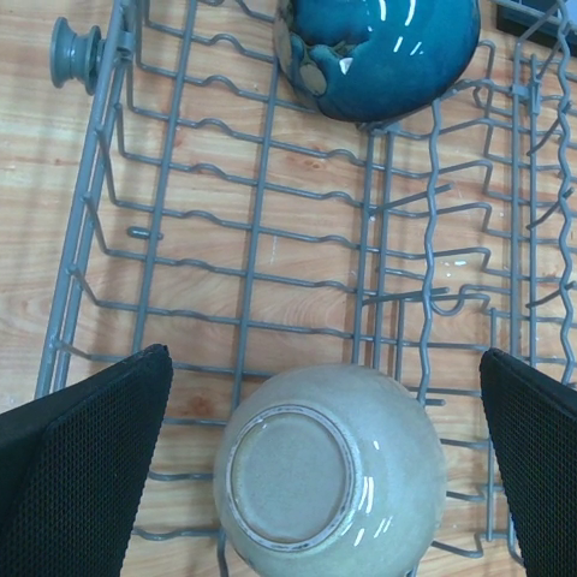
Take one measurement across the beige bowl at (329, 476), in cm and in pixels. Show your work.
True span: about 10.7 cm
Edge pixels: (214, 470), (446, 470)
Span in pixels = 446 - 214 = 232 px
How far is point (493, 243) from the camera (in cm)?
37.3
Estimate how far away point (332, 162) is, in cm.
34.3
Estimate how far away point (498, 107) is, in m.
0.387
